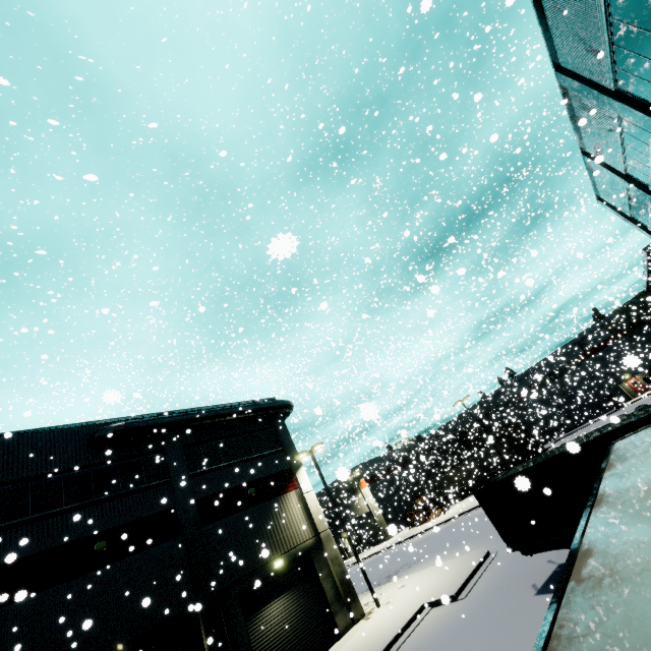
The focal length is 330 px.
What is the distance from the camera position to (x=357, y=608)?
19281 mm

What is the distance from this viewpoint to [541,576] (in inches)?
504

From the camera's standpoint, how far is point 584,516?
3064mm

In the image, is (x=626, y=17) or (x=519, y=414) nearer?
(x=626, y=17)

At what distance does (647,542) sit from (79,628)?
19180 mm

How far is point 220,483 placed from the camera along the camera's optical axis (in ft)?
64.6

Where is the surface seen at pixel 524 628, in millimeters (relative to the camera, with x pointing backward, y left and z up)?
(-10242, -6257, -9522)

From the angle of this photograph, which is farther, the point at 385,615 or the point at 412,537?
the point at 412,537

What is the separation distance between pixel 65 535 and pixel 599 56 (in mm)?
23858

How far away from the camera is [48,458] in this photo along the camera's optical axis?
1583 centimetres

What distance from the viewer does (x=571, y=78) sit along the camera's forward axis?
12914 millimetres

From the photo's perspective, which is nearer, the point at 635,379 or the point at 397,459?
the point at 635,379

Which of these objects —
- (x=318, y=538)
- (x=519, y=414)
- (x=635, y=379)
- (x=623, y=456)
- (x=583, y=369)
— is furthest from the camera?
(x=519, y=414)

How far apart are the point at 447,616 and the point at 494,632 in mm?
3786

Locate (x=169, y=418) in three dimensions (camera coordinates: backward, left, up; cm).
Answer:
(-1919, 920, -549)

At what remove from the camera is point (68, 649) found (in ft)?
40.7

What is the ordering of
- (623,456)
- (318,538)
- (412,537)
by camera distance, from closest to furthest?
(623,456) < (318,538) < (412,537)

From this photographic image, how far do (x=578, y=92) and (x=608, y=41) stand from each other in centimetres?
385

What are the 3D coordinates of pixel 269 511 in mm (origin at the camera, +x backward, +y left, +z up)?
(-20312, 3523, -11584)

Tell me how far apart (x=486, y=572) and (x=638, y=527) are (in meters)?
18.6

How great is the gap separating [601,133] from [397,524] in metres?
52.4

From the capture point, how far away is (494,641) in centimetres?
1043

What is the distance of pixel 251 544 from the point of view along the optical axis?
728 inches
